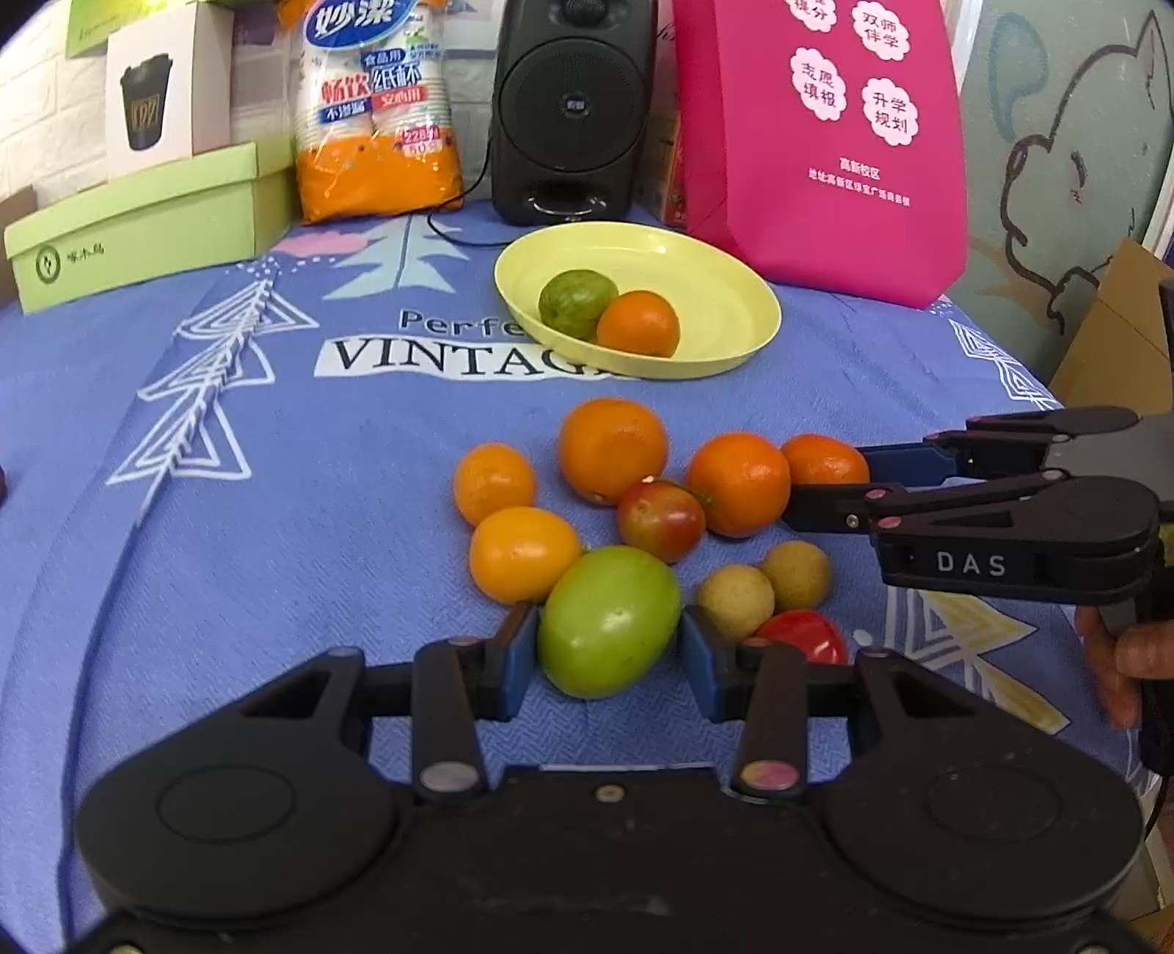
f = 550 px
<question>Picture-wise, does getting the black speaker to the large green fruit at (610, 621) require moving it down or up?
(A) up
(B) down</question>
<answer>(B)</answer>
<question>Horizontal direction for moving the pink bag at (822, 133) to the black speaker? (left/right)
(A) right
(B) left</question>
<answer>(B)</answer>
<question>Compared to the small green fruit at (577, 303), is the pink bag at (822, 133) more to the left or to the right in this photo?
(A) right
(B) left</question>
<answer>(A)</answer>
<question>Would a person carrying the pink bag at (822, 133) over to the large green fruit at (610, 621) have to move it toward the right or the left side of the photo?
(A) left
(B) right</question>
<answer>(A)</answer>
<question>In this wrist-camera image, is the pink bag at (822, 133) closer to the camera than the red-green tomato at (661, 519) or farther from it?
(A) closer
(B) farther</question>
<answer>(B)</answer>
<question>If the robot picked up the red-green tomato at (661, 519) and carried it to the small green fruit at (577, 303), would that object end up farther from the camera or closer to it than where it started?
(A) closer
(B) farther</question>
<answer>(B)</answer>
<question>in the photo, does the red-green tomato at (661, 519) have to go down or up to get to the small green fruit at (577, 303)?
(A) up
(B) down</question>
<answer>(A)</answer>
